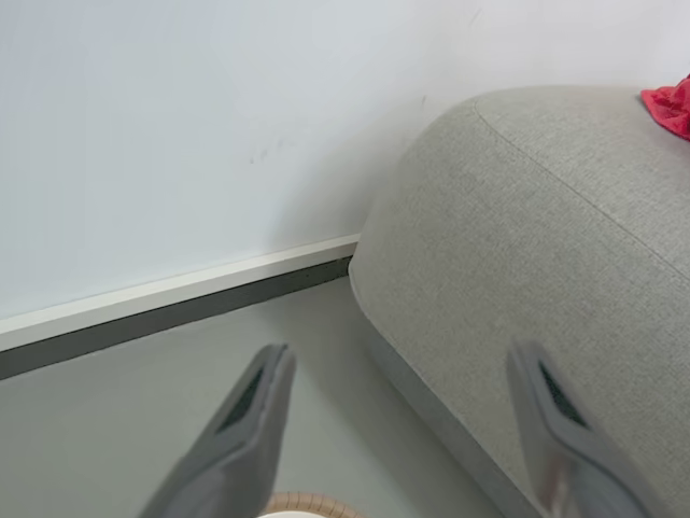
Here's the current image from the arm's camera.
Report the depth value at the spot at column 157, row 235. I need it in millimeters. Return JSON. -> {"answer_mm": 512}
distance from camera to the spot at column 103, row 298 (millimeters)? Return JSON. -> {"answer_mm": 514}
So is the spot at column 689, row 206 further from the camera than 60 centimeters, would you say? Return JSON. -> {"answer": false}
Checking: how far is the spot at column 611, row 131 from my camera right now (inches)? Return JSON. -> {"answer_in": 16.9}
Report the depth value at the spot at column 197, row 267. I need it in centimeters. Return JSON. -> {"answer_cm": 57.3}
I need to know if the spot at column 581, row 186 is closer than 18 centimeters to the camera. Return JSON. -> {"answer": false}
